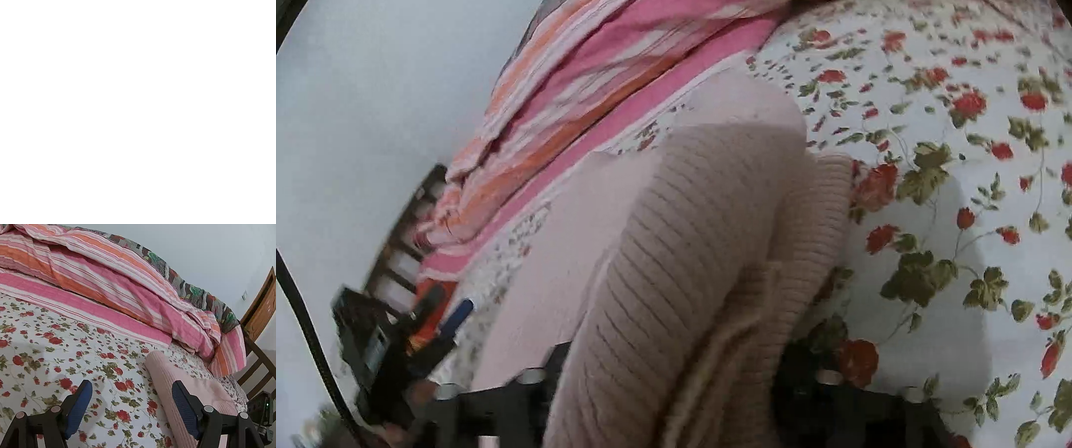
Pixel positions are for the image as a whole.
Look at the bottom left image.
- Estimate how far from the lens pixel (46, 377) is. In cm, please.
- 14.0 centimetres.
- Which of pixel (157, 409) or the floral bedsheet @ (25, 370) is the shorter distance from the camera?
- The floral bedsheet @ (25, 370).
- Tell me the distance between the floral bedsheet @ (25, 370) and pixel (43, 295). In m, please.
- 0.237 metres.
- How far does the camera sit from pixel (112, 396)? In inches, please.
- 7.2 inches.
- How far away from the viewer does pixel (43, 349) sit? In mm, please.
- 172 millimetres.
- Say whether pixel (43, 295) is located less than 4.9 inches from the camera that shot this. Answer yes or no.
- No.
